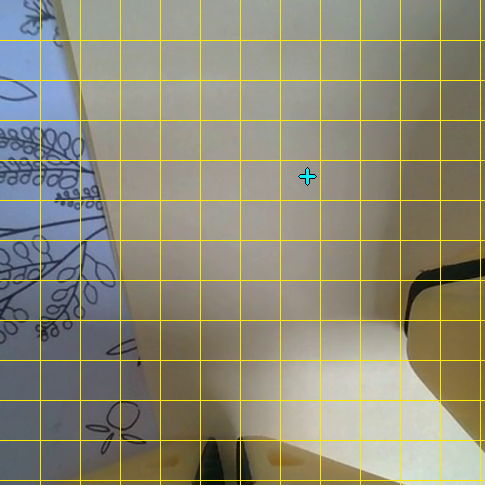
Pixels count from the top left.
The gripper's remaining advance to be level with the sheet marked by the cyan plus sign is 2.8 centimetres.
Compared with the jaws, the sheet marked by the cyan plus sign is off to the right.
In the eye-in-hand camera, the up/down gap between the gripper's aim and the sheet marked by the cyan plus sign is 5.0 centimetres up.
